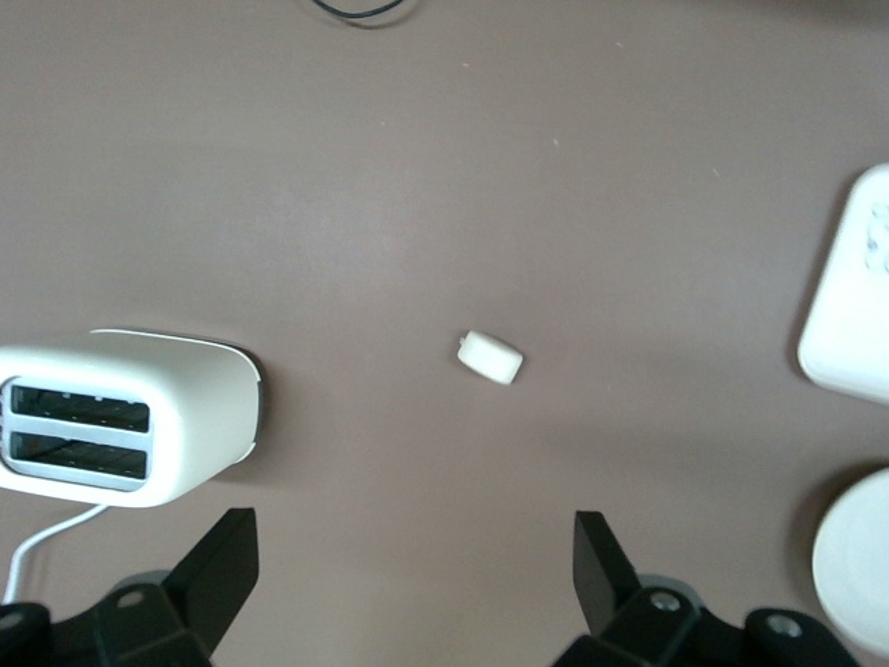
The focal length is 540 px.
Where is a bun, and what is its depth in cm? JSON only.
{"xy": [489, 357], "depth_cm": 55.2}
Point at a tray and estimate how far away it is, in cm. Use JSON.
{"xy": [854, 299], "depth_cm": 53.7}
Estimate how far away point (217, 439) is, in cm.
51.0
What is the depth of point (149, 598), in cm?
10.8
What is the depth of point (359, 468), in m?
0.60
